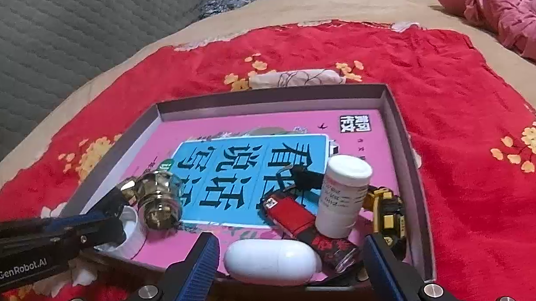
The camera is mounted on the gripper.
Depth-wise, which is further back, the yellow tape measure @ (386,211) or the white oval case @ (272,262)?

yellow tape measure

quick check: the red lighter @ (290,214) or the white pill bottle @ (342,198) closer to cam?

white pill bottle

